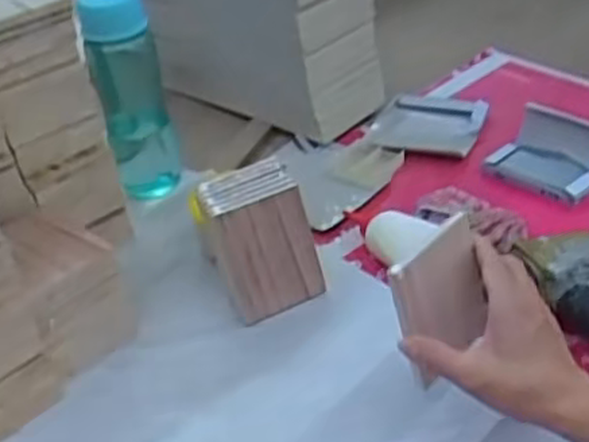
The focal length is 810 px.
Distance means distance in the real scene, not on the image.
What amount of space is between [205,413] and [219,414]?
0.012 metres

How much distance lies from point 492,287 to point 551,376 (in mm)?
75

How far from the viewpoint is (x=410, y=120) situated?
106.4 cm

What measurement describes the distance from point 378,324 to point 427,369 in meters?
0.165

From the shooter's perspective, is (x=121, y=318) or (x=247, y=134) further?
(x=247, y=134)

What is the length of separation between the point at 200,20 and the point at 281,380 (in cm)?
56.1

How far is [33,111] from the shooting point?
72.3cm

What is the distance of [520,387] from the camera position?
1.765 ft

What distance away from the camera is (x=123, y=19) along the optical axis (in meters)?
0.825

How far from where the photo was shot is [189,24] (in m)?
1.087

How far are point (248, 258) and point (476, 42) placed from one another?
2.531ft

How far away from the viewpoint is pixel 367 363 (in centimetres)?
70.4

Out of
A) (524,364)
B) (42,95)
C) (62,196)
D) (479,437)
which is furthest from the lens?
(62,196)

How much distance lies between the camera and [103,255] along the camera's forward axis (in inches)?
27.79

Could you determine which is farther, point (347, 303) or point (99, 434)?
point (347, 303)

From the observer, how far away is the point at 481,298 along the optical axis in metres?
0.637

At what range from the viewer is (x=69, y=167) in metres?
0.788

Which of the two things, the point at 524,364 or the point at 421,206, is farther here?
the point at 421,206

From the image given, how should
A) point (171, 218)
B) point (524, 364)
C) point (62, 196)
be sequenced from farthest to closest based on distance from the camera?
point (171, 218) > point (62, 196) > point (524, 364)

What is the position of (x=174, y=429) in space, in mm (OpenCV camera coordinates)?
(-98, 171, 664)

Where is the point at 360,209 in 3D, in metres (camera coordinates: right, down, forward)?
(0.075, -0.013, 0.916)

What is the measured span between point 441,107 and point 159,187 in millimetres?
396

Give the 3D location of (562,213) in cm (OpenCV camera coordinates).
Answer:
(28.9, -0.8, 87.1)
